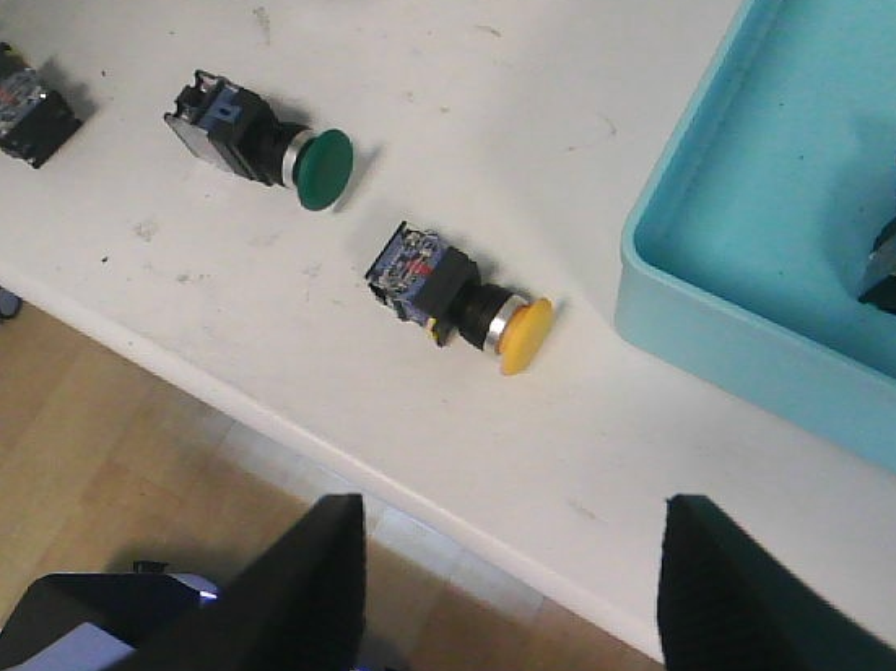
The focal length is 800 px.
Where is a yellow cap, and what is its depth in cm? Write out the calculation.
Location: (529, 325)
Opposite edges: (503, 373), (543, 299)
Apparent size = √((543 − 503)² + (373 − 299)²) = 84 px
Actual size ≈ 3.6 cm
Depth = focal length × actual size / apparent size = 800 × 3.6 / 84 = 34.3 cm
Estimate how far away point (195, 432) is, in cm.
111.9
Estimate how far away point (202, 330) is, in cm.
36.6
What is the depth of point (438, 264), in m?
0.35
